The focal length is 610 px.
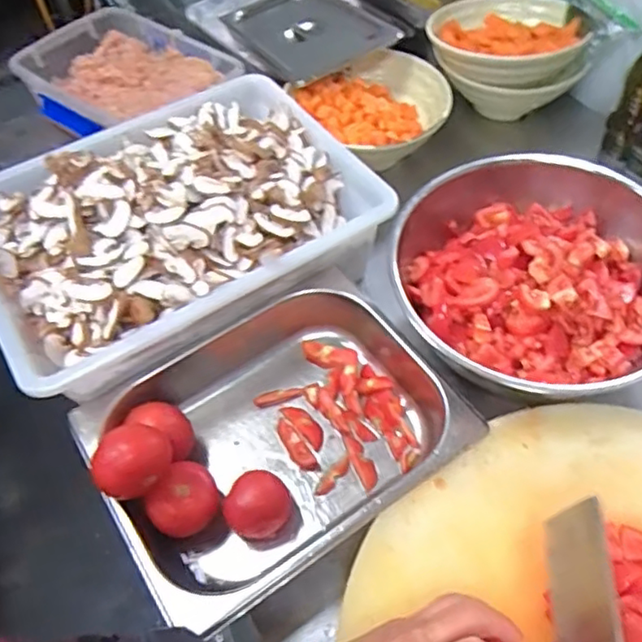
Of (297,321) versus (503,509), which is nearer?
(503,509)

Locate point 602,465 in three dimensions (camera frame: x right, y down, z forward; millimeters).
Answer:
(256, 131, 532)

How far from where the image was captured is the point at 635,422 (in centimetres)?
55.3

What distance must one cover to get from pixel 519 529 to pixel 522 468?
0.187 feet

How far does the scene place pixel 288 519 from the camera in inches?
22.94

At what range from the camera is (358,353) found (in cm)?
68.3

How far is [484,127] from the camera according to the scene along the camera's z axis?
97.8cm

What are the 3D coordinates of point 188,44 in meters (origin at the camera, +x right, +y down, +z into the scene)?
(-0.205, -0.433, 1.006)

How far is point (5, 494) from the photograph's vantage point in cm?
147.0

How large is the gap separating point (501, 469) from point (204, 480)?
0.919 feet

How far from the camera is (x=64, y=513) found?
141.4cm

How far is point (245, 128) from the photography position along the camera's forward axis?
77.0 cm

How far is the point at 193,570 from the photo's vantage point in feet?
1.853

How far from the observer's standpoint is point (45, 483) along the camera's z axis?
145.4 centimetres

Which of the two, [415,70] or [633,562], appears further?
[415,70]

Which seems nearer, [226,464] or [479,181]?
[226,464]

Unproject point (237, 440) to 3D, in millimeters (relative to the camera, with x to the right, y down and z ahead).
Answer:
(-87, 127, 648)

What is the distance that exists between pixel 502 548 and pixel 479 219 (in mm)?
364

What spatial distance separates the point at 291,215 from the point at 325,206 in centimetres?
5.9

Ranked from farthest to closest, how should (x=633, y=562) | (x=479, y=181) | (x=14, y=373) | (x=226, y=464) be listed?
(x=479, y=181)
(x=226, y=464)
(x=14, y=373)
(x=633, y=562)

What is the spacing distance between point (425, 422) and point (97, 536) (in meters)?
1.034

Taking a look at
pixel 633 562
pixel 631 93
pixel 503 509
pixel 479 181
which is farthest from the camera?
pixel 631 93

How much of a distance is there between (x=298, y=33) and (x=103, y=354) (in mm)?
666
